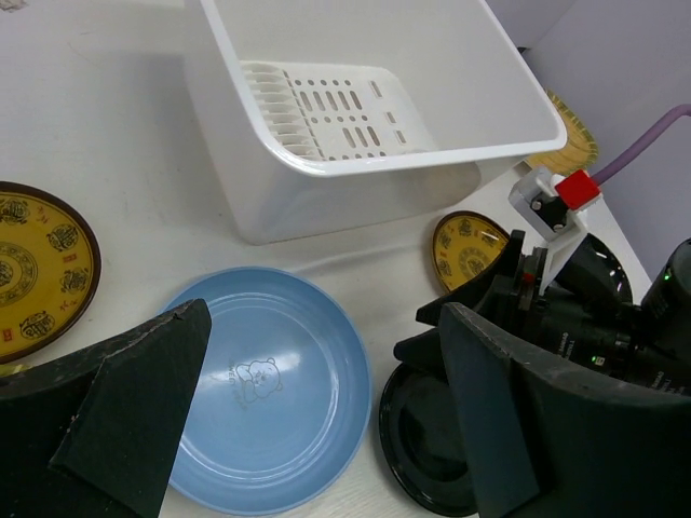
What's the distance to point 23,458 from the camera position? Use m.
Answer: 0.065 metres
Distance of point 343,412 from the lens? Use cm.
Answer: 38.3 centimetres
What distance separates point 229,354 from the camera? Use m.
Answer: 0.369 metres
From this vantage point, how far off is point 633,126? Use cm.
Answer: 73.4 centimetres
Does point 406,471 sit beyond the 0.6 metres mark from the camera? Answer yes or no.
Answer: No
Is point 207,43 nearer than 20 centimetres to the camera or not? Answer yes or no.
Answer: No
